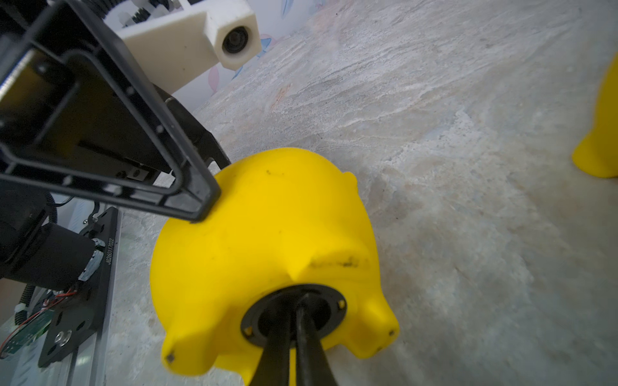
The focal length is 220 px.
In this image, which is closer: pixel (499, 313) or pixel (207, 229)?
pixel (207, 229)
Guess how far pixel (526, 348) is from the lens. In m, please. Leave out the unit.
0.100
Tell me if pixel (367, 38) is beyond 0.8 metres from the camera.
no
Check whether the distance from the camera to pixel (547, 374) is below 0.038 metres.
no
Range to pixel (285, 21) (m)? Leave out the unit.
0.538
